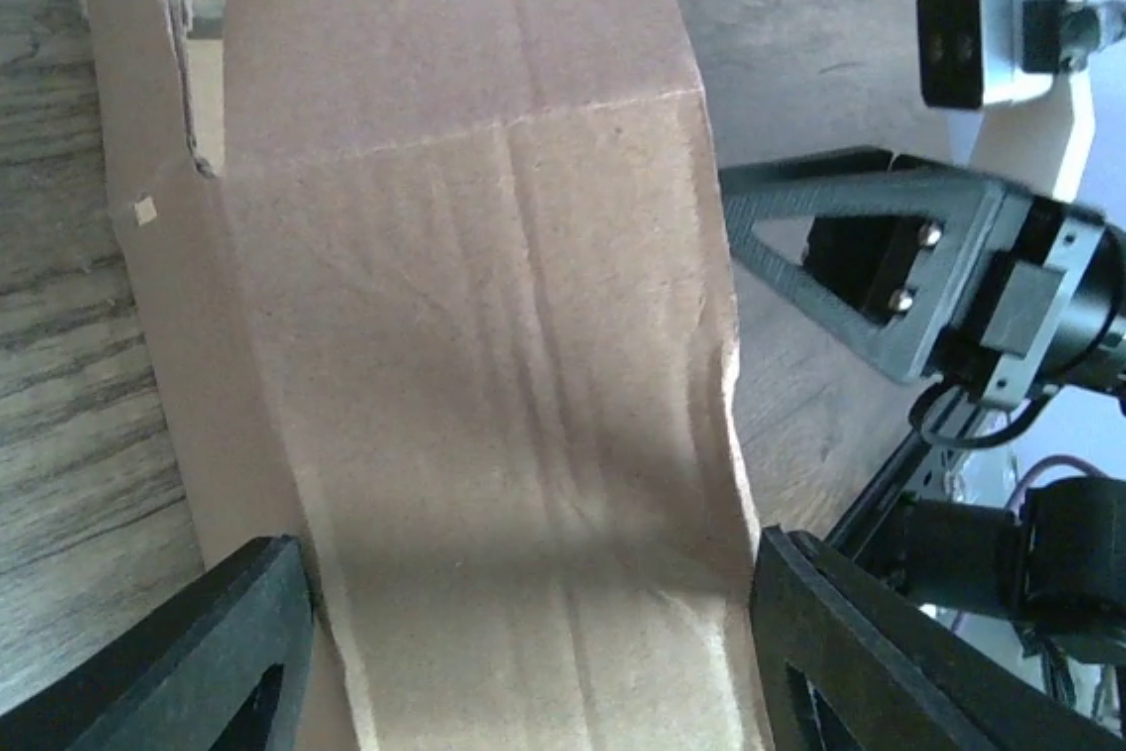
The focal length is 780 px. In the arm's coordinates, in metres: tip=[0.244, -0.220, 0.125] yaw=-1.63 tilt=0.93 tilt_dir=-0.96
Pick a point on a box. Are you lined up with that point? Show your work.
Box: pixel (415, 205)
Spot straight below the gripper: (532, 579)
Gap right in the picture ≈ -0.015 m
Gap up in the picture ≈ 0.044 m
Picture right, in the arm's axes = (cos(yaw), sin(yaw)) = (cos(-1.63), sin(-1.63)) = (-0.059, -0.998)
Picture up, in the arm's axes = (-sin(yaw), cos(yaw)) = (0.998, -0.059)
Move = gap right · picture right + gap up · picture up = -0.015 · (-0.059, -0.998) + 0.044 · (0.998, -0.059) = (0.045, 0.012) m
Target = tip + move = (0.244, -0.220) + (0.045, 0.012) = (0.289, -0.208) m
Distance to move = √(0.045² + 0.012²) = 0.047 m
Lined up (within 0.02 m)? 0.047 ≥ 0.02, so no
